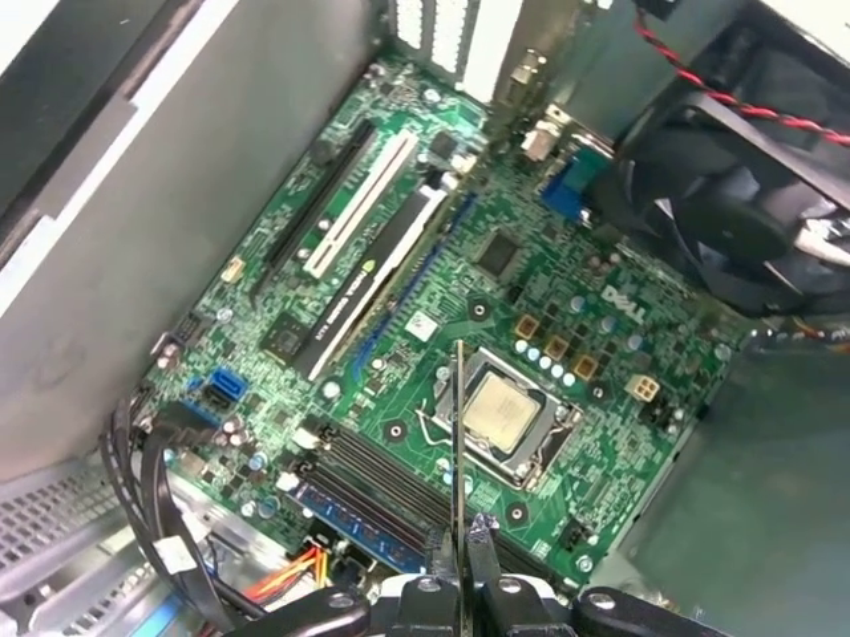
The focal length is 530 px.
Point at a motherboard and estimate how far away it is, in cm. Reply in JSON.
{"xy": [412, 239], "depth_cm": 20.1}
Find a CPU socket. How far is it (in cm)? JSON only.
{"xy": [518, 425], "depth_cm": 26.5}
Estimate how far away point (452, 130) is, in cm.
27.5
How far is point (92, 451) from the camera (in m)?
0.270
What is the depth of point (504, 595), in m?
0.108
